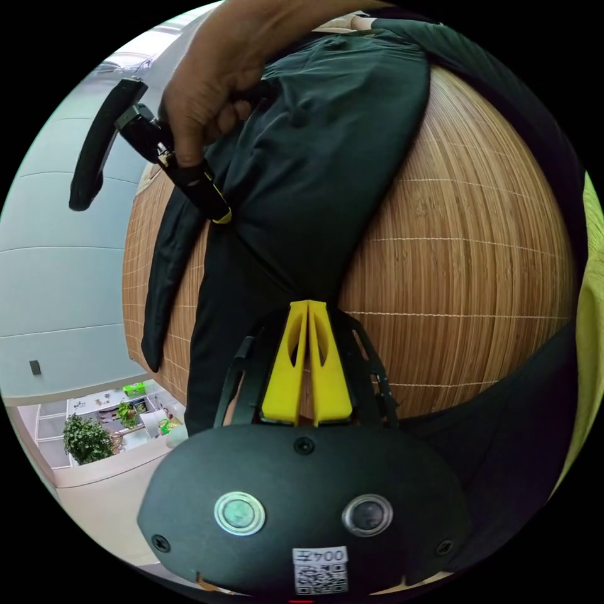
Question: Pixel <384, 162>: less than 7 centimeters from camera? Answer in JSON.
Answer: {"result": false}

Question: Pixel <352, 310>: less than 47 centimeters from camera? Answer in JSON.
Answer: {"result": true}

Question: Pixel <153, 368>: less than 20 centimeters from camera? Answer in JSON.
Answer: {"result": false}

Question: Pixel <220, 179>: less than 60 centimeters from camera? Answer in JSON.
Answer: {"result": true}

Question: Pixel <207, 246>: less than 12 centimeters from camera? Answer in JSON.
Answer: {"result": false}

